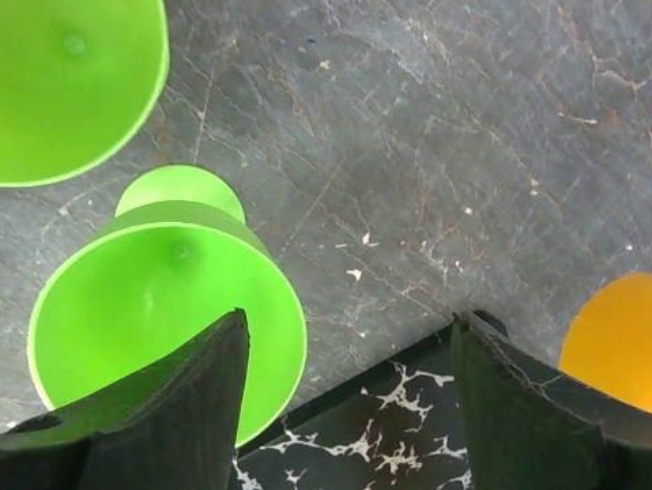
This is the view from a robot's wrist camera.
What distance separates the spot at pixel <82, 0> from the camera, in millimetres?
218 mm from the camera.
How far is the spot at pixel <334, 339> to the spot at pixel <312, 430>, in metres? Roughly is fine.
roughly 0.06 m
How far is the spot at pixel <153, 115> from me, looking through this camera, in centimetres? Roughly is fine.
The spot at pixel <153, 115> sits about 30 cm away.
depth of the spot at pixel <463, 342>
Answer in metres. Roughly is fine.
Somewhere near 0.13 m.
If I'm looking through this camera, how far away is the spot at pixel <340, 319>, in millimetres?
It's 365 mm away.
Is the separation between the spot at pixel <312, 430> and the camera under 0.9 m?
yep
